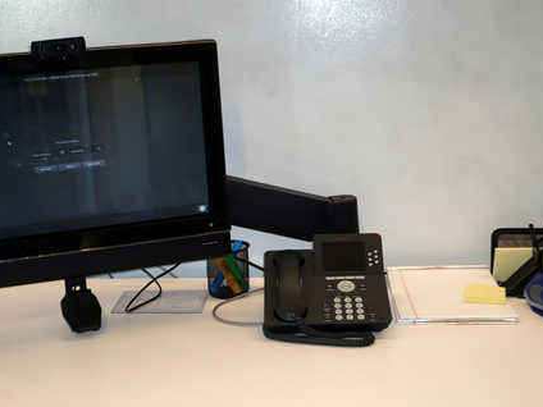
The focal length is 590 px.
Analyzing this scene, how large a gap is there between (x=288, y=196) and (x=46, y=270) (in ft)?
1.77

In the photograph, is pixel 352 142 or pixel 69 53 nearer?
pixel 69 53

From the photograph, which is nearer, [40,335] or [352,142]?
[40,335]

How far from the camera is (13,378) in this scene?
3.28 feet

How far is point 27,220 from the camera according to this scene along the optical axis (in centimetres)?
111

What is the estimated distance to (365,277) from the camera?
3.94 ft

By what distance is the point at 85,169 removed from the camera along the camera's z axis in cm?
112

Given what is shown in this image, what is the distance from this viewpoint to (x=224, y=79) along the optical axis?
58.2 inches

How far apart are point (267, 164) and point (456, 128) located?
48cm

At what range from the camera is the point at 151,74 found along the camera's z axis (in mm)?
1129

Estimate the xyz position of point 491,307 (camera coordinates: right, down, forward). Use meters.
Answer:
(0.44, 0.21, 1.22)

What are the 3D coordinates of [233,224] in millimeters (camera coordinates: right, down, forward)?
(-86, 48, 1341)

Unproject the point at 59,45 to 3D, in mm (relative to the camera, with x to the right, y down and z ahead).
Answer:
(-387, -289, 1063)

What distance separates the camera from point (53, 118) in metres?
1.09

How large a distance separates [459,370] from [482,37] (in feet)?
2.67

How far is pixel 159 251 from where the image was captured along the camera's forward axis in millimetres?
1190

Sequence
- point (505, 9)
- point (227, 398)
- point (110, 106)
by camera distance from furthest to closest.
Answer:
1. point (505, 9)
2. point (110, 106)
3. point (227, 398)

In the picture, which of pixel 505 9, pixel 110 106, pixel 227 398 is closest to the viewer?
pixel 227 398

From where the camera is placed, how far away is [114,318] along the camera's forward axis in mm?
1247

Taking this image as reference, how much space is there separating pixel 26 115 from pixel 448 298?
92 centimetres

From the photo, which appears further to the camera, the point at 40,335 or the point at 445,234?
the point at 445,234

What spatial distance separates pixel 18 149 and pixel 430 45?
3.16ft

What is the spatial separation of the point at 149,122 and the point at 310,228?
0.45 m
